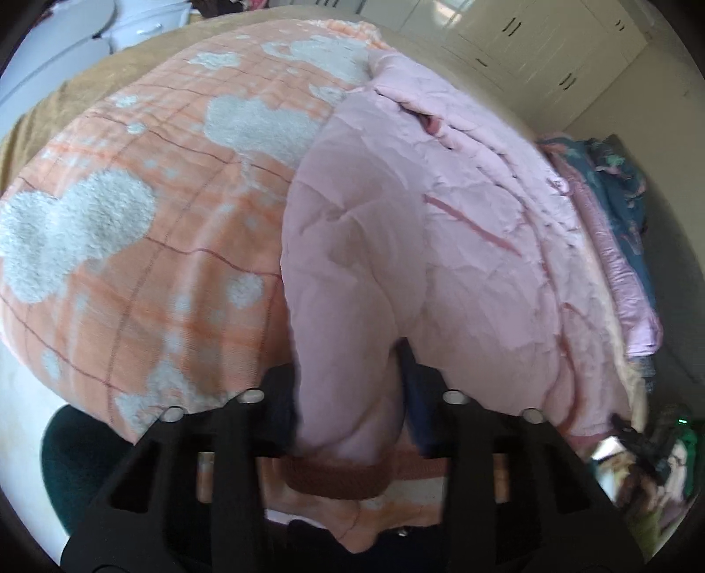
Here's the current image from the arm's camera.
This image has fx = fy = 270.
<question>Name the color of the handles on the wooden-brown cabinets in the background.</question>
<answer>The cabinets are white or cream rather than wooden-brown, and their handles are dark.</answer>
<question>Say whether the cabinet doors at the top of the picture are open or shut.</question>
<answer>The cabinet doors are shut.</answer>
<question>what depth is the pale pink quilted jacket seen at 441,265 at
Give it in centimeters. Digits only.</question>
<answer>17.2</answer>
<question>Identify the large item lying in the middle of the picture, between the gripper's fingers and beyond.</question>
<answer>It is a pale pink quilted jacket.</answer>
